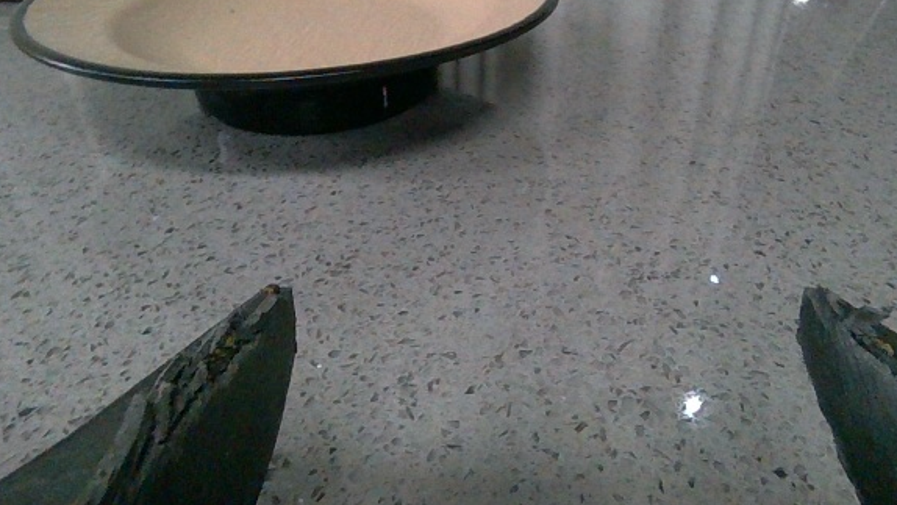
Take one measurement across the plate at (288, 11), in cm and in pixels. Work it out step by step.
Actual size ≈ 18.7 cm
Edges: (20, 49), (545, 19)
Apparent size = sqrt((545 - 20)^2 + (49 - 19)^2) = 526 px
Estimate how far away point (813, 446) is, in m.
0.135
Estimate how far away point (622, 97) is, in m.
0.292
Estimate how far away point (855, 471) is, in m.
0.087
